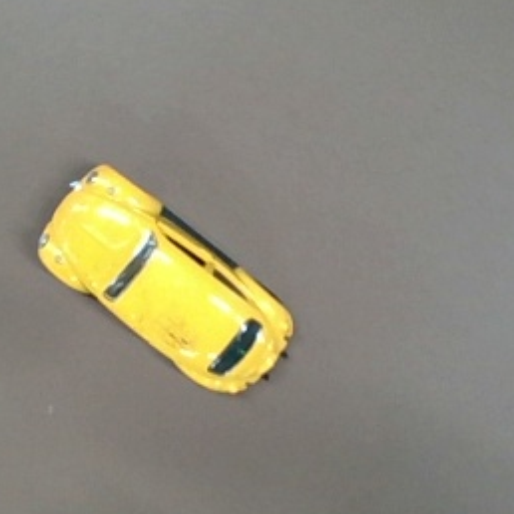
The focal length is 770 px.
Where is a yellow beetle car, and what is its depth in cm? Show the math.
Pixel: (112, 244)
Opposite edges: (60, 203), (274, 363)
Size in the image = √((274 - 60)² + (363 - 203)²) = 267 px
Actual size ≈ 10.5 cm
Depth = focal length × actual size / size in the image = 770 × 10.5 / 267 = 30.3 cm
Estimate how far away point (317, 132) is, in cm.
30.9
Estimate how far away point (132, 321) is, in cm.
29.1
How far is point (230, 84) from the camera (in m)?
0.31
